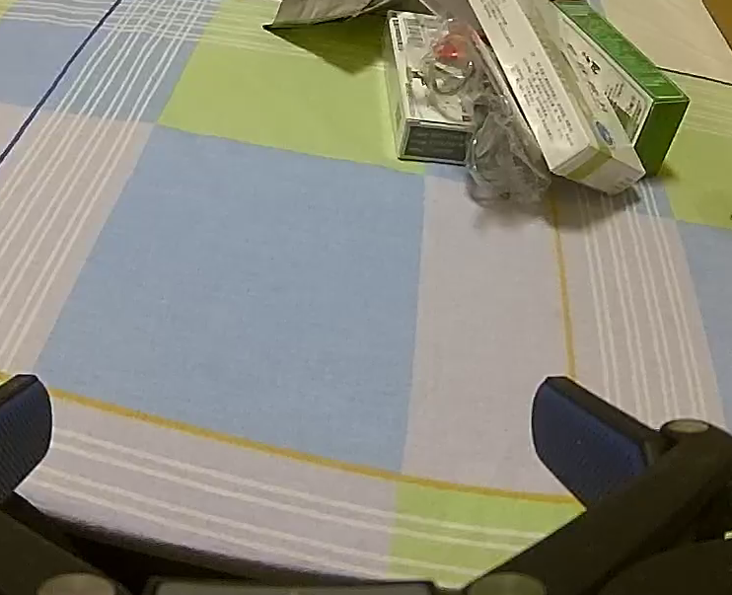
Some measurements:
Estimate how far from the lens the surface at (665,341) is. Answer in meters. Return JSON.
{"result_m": 0.333}
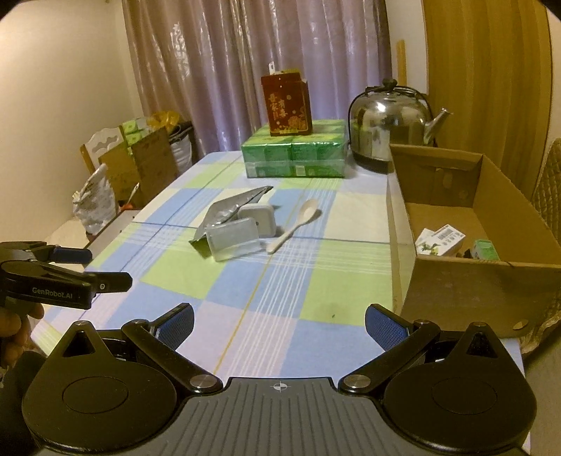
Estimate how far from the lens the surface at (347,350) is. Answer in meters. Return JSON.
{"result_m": 0.276}
